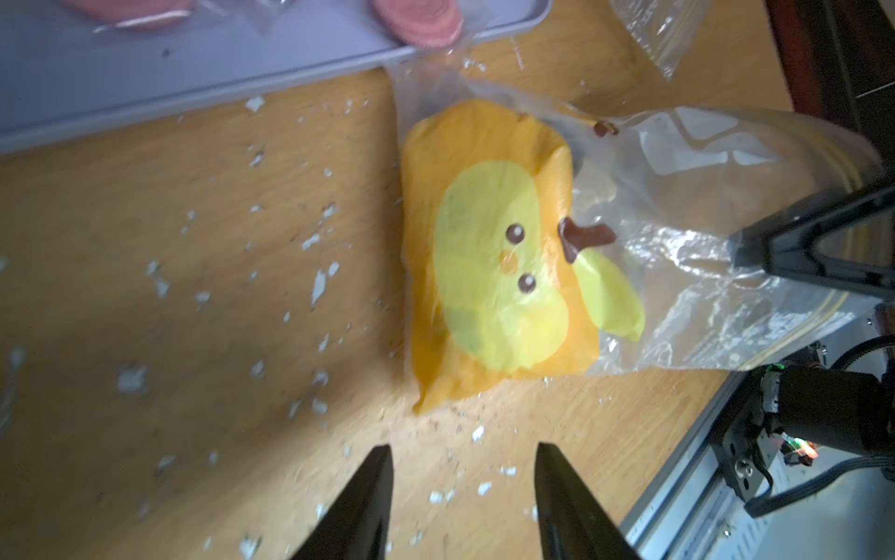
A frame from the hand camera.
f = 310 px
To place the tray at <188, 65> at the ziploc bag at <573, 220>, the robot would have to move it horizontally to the right in the image.
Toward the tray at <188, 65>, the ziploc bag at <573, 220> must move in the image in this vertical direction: up.
